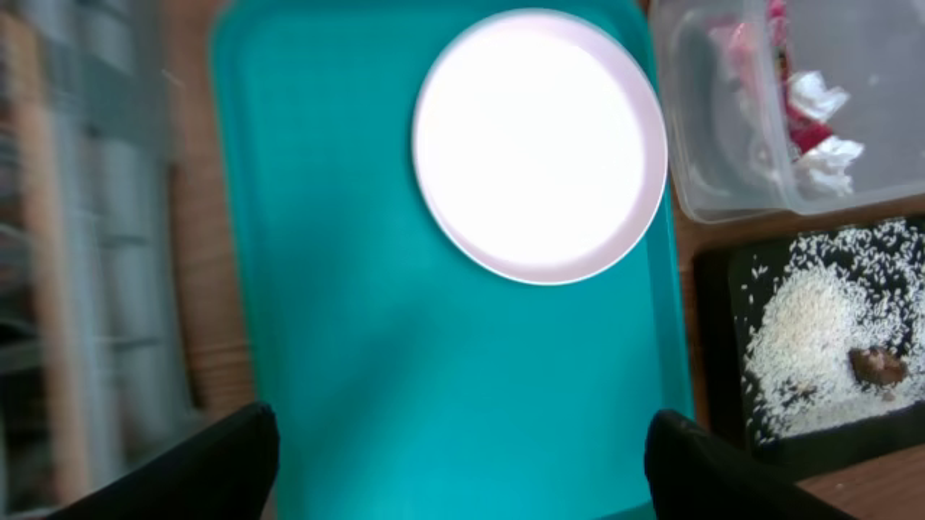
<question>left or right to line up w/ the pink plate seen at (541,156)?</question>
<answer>Right</answer>
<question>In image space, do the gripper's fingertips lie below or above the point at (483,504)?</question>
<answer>Above</answer>
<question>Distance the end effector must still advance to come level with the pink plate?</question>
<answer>26.3 centimetres</answer>
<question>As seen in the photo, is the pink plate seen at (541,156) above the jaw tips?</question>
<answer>Yes</answer>
